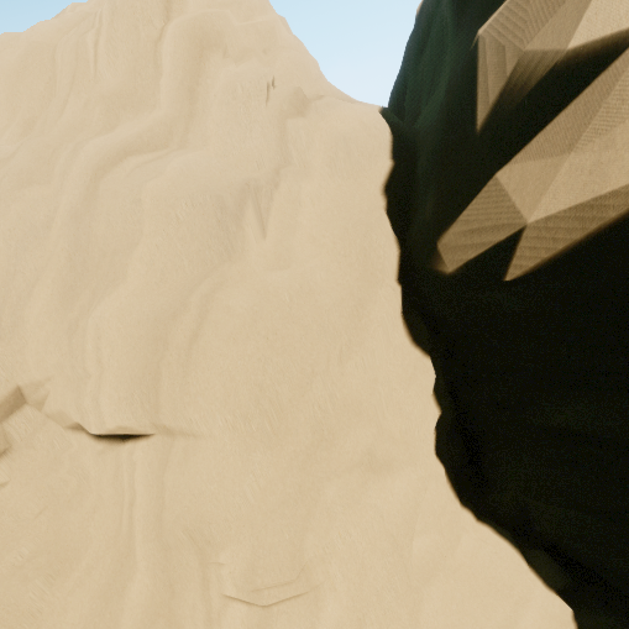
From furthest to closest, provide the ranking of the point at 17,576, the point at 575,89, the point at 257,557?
the point at 17,576
the point at 257,557
the point at 575,89

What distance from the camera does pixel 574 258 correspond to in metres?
4.42

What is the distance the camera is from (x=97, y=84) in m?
7.34

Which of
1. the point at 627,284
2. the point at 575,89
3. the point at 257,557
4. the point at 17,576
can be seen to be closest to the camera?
the point at 575,89

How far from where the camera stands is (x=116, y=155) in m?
6.45

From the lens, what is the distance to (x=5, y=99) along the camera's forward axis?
8.08 m

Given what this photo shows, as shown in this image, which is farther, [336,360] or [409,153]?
[409,153]

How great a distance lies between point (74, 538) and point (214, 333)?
14.8ft

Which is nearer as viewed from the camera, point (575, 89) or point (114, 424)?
point (575, 89)

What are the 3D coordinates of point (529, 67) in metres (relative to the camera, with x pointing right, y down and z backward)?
(2.14, -2.47, -4.10)

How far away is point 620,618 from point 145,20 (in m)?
14.4

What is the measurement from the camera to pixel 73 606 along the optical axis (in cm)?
612

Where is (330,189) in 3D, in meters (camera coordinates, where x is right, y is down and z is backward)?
(0.26, -2.19, -6.98)

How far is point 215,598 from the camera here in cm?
597

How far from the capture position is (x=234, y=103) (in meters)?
6.54

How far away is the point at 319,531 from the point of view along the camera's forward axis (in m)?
5.45

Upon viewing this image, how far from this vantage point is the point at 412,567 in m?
6.28

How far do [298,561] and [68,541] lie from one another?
160 inches

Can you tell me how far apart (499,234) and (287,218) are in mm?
3264

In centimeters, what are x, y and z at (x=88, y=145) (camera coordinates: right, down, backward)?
(-389, -291, -659)

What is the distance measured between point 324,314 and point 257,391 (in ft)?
4.89

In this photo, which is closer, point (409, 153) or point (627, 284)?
point (627, 284)

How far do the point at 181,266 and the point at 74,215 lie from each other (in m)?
2.05
